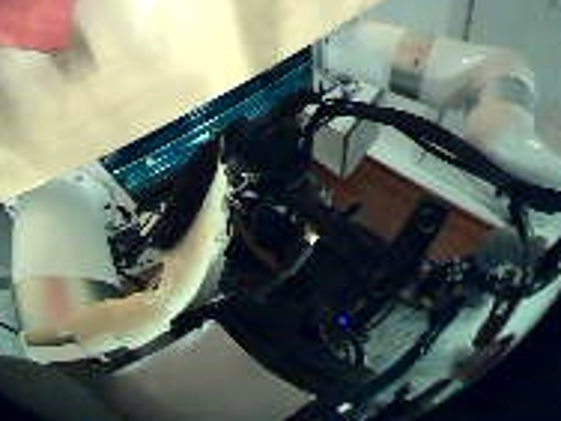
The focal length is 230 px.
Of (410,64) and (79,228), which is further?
(410,64)

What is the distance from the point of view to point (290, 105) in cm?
34.9

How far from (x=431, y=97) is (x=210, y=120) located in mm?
286

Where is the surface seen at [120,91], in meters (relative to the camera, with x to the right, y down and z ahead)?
(-0.114, -0.070, 0.122)

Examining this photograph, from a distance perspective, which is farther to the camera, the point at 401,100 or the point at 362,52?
the point at 401,100

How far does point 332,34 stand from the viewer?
26.2cm

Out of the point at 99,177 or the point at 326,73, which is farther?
the point at 326,73

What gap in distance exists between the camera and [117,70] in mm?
108

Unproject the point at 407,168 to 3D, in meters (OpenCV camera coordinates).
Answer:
(0.806, -0.166, 1.466)

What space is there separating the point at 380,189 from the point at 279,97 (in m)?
1.331

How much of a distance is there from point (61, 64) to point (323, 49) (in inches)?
13.10

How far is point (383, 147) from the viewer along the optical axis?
1.531 meters

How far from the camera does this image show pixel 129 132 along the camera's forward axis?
0.155m

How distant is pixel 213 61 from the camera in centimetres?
15.2

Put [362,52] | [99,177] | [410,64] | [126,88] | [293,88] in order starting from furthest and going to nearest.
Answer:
[293,88] > [362,52] > [410,64] > [99,177] > [126,88]

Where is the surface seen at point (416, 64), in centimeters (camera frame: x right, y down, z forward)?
(18.0, -14.6, 23.0)

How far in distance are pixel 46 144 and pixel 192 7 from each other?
0.519ft

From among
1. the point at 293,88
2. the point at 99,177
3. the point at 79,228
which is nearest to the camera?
the point at 79,228

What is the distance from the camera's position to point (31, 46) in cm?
5.4

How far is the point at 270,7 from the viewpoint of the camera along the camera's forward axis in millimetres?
145

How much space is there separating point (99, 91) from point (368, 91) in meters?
1.267

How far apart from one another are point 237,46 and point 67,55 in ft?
0.456

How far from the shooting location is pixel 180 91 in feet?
0.506
